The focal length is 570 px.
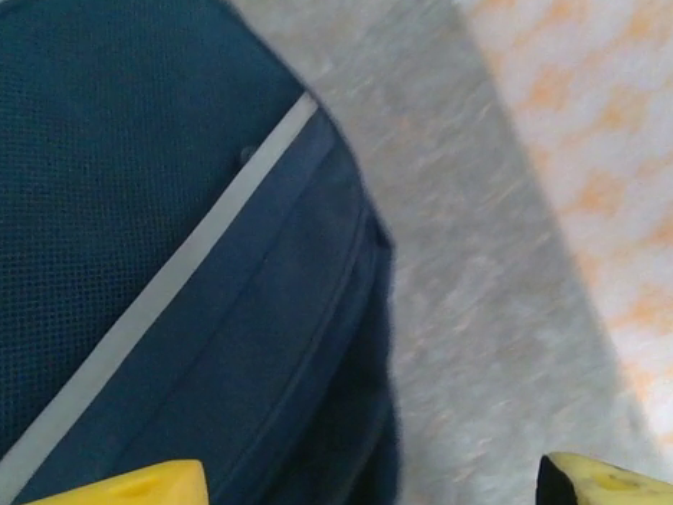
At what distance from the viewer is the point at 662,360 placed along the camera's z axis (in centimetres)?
59.5

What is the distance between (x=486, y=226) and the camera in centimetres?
51.9

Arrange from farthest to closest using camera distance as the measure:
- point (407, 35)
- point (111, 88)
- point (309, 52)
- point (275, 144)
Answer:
point (407, 35) → point (309, 52) → point (275, 144) → point (111, 88)

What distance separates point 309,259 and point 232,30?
0.114 meters

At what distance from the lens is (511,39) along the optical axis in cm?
70.0

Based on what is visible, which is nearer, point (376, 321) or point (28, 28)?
point (28, 28)

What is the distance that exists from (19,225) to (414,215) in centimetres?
32.4

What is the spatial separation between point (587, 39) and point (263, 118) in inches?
20.43

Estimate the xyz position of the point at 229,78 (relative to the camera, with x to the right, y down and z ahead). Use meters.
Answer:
(-0.047, -0.077, 0.255)

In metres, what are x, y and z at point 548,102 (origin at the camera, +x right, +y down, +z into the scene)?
(0.254, -0.179, 0.670)

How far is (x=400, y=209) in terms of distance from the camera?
0.449 m

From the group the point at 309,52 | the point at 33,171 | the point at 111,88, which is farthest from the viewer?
the point at 309,52

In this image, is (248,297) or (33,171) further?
(248,297)

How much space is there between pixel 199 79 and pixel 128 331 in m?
0.114

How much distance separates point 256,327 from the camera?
0.711 feet

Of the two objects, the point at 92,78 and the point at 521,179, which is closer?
the point at 92,78

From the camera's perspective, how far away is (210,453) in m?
0.193

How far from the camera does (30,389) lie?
0.552 feet

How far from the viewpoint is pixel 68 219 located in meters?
0.188

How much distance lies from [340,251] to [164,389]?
0.100 m

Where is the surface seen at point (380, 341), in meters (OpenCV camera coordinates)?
(0.022, 0.045, 0.282)

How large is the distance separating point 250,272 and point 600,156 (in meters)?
0.538

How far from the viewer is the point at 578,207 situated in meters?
0.652
